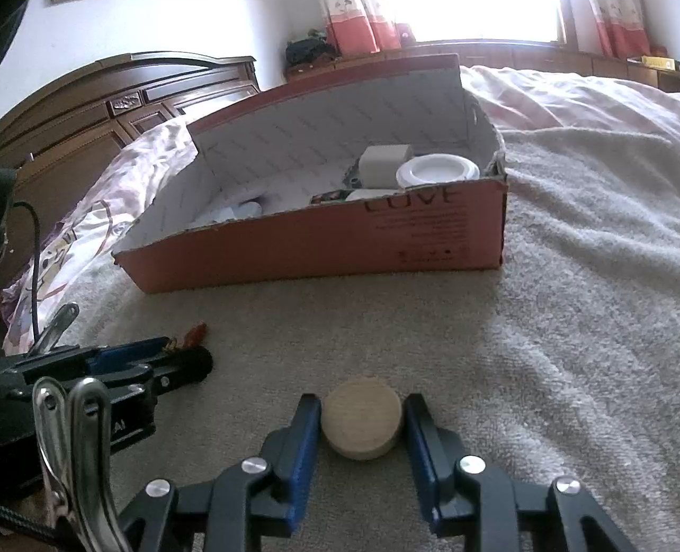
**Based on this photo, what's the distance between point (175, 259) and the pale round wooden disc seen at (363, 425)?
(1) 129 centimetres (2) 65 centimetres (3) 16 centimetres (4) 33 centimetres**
3

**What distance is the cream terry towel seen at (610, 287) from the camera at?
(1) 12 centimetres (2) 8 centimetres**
1

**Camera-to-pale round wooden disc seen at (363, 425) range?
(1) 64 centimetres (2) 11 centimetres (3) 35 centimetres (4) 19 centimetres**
2

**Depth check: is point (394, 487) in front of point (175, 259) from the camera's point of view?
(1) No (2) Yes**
2

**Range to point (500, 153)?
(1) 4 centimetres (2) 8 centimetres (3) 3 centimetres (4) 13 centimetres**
4

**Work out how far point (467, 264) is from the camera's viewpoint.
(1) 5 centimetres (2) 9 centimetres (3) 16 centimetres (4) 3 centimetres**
3

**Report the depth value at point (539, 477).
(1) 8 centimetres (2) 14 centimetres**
1

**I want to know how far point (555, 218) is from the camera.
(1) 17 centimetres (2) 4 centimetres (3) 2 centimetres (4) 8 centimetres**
1

